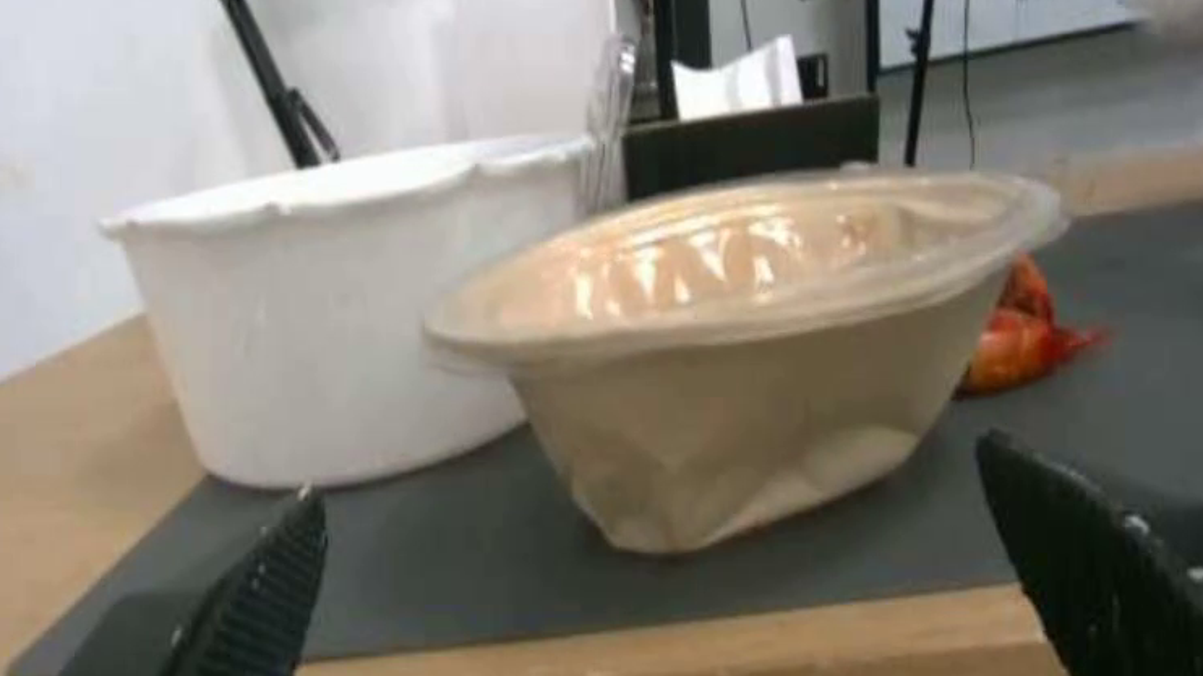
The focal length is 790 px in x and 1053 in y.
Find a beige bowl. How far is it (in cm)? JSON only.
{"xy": [728, 328], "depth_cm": 18.4}
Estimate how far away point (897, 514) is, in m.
0.247
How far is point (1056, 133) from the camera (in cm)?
259.6
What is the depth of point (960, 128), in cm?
260.0
